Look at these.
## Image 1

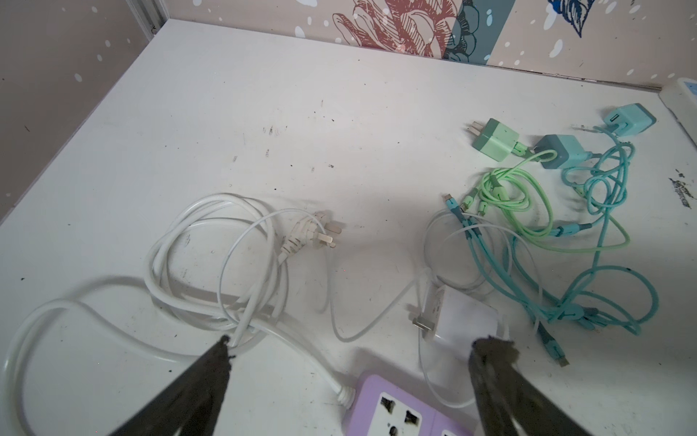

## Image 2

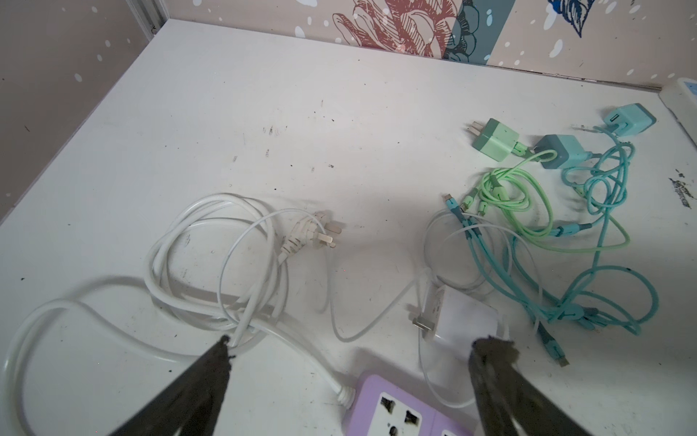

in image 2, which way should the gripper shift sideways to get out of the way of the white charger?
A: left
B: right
A
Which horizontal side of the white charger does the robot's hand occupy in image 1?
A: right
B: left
B
